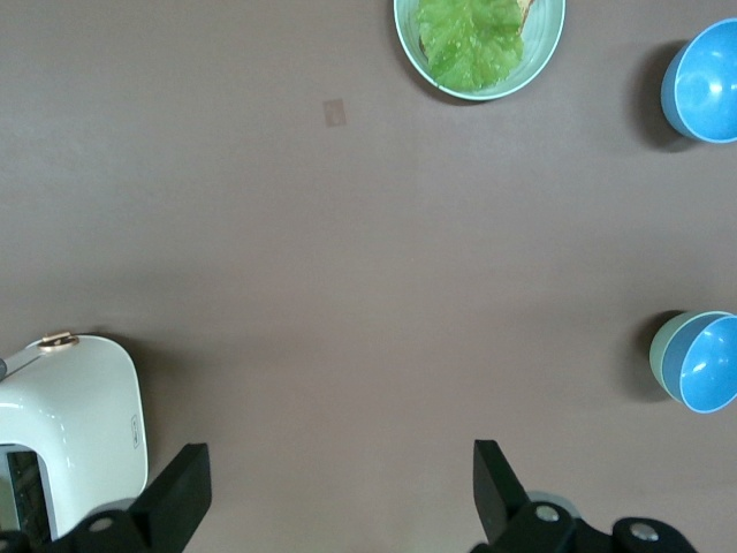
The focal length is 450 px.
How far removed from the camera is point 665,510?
69.0cm

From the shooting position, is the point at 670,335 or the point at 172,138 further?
the point at 670,335

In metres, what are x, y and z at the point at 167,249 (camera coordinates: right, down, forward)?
(-0.249, -0.039, 0.540)

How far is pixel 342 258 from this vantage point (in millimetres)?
565

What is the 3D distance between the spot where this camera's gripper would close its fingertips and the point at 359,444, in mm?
481

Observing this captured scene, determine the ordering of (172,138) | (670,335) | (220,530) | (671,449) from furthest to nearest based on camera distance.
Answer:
(671,449) > (220,530) > (670,335) > (172,138)

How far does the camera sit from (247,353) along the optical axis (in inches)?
22.69

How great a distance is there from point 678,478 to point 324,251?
64.4 cm

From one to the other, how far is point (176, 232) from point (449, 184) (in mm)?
340

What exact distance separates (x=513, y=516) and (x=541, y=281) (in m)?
0.528

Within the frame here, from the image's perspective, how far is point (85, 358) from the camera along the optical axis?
0.488 metres

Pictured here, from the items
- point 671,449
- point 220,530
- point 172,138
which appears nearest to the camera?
point 172,138

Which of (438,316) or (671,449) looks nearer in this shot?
(438,316)

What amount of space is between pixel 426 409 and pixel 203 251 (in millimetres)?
361

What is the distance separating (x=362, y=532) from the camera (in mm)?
645

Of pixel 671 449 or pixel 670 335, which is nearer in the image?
pixel 670 335

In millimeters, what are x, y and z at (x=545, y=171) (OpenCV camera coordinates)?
(221, -141, 569)

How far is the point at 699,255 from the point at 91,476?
31.10 inches

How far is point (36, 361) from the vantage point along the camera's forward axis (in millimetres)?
461

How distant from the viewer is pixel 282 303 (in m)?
0.568

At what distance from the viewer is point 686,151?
1.907 feet

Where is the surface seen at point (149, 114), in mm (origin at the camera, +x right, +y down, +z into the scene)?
(-257, -192, 510)

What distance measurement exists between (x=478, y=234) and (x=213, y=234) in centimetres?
33.2

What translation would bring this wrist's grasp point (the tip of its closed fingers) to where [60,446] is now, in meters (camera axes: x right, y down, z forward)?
(-0.280, 0.091, 0.247)

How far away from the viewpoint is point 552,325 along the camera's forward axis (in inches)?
24.03

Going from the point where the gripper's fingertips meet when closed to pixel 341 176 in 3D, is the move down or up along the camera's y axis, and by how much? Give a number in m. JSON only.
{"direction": "up", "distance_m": 0.190}

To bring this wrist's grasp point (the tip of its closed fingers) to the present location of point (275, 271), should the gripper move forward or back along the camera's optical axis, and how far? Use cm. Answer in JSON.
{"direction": "forward", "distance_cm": 39.5}
